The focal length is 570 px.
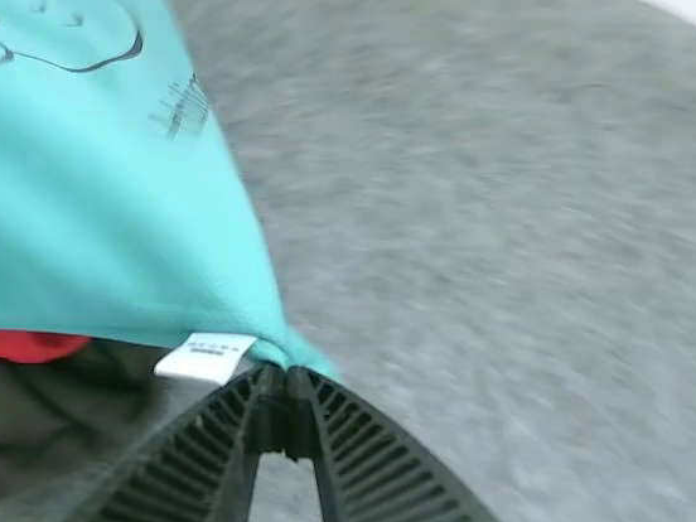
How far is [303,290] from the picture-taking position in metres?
0.260

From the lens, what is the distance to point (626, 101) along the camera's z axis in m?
0.315

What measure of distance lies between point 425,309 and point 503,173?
0.086 m

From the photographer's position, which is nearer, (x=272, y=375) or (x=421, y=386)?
(x=272, y=375)

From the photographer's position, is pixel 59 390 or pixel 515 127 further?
pixel 515 127

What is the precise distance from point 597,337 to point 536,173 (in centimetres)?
8.7

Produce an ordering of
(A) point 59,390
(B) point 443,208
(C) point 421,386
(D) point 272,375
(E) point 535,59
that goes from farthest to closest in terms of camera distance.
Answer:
(E) point 535,59 → (B) point 443,208 → (C) point 421,386 → (A) point 59,390 → (D) point 272,375

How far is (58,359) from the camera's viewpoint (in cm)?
21.7

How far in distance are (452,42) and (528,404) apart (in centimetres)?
20.0

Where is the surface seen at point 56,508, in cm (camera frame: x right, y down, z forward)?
(-11.2, 9.5, 21.8)

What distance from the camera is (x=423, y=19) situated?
1.076 ft

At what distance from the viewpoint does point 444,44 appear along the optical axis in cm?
32.2

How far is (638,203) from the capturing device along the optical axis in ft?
0.954

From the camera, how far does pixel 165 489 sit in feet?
0.290

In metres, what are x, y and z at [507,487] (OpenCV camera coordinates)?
(0.065, 0.092, 0.233)

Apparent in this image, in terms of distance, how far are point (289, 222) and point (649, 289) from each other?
0.568 ft

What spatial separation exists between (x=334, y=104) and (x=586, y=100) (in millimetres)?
137

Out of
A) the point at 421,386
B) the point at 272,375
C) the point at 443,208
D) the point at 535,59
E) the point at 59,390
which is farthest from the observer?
the point at 535,59

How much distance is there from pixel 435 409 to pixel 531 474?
46mm

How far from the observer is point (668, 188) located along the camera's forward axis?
29.5 cm

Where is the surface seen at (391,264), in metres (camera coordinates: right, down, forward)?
(0.020, 0.001, 0.268)

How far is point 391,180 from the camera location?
0.938 ft
